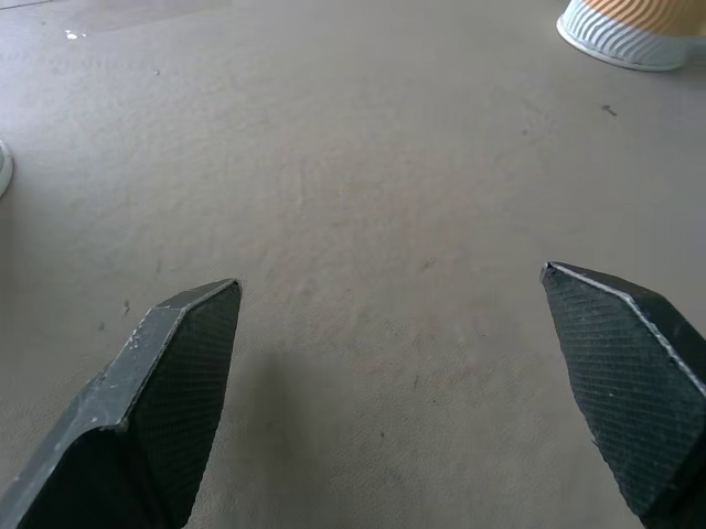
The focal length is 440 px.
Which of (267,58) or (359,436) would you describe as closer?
(359,436)

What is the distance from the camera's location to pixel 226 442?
0.094m

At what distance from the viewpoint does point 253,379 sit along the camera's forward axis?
10.4 centimetres

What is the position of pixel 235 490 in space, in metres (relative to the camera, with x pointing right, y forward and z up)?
(-0.024, 0.088, -0.046)

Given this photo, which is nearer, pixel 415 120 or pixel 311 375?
pixel 311 375

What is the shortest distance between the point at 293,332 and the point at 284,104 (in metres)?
0.106

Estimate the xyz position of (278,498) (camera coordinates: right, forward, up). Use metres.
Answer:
(-0.015, 0.089, -0.048)

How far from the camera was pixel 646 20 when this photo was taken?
212mm

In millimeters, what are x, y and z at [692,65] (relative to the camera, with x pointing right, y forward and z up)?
(191, 241, 114)

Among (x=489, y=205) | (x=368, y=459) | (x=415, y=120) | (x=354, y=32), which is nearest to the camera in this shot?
(x=368, y=459)

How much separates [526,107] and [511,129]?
0.023m

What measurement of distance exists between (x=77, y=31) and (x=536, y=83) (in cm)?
21.8

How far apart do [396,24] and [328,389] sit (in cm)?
21.0

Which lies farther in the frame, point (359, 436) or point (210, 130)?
point (210, 130)

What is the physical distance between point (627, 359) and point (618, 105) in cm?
18.4

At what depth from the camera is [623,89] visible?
8.53 inches

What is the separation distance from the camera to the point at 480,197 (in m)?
0.152

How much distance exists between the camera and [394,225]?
0.459 ft

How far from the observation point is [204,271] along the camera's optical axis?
122 mm

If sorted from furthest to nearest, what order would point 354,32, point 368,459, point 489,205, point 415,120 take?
1. point 354,32
2. point 415,120
3. point 489,205
4. point 368,459

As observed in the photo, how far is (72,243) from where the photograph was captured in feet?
0.405

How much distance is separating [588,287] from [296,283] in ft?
0.239

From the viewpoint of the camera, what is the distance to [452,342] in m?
0.115
